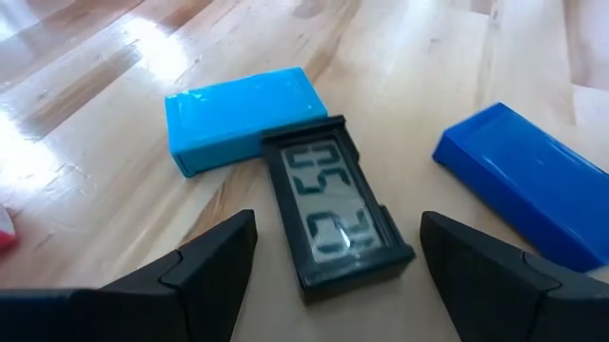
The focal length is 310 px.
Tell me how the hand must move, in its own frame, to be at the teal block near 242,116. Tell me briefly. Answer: Go 1.4 in left, 1.4 in up and 1.0 in forward.
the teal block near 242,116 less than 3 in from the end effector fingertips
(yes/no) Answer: yes
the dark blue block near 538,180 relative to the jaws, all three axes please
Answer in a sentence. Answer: The move is 2.7 in right, 0.7 in up and 0.0 in back.
